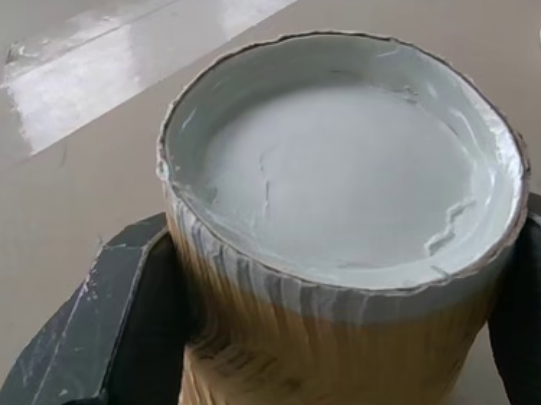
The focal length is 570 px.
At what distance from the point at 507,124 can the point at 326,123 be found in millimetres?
28

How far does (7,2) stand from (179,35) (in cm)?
7.3

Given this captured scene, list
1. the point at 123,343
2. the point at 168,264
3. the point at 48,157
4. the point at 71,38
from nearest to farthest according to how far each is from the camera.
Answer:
the point at 123,343 < the point at 168,264 < the point at 48,157 < the point at 71,38

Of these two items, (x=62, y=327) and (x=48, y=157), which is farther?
(x=48, y=157)

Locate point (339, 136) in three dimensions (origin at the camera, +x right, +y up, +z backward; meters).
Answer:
(0.011, 0.011, -0.091)

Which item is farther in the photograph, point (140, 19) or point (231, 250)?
point (140, 19)

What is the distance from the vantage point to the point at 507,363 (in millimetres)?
86

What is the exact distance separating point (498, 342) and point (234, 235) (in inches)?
1.85

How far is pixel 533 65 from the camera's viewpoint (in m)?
0.23

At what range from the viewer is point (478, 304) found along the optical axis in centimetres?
8.0

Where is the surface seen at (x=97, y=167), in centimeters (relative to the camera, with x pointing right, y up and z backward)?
(-5.3, 1.1, -17.5)

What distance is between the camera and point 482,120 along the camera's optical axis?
90 millimetres

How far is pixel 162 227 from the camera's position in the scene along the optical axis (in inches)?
3.55

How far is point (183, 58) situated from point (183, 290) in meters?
0.15

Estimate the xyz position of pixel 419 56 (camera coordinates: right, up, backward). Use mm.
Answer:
(25, 25, -96)

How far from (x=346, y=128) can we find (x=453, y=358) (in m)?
0.04

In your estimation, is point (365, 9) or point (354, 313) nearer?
point (354, 313)

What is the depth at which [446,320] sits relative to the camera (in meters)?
0.08

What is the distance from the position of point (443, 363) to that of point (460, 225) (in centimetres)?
2.1

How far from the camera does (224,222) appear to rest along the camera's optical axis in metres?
0.08

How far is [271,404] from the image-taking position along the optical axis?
8.6cm

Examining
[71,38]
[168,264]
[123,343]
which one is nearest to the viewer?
[123,343]

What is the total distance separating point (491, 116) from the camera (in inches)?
3.53
